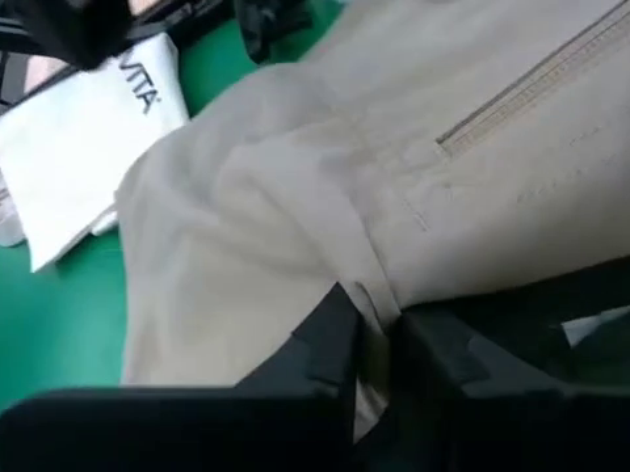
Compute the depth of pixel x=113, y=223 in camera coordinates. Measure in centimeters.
35.5 cm

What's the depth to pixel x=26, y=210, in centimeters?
39.3 cm

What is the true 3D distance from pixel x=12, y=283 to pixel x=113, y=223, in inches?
5.3 in

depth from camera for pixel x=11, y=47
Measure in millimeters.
385 mm

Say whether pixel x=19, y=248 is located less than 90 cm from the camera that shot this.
Yes

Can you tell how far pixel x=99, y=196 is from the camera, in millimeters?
369 mm

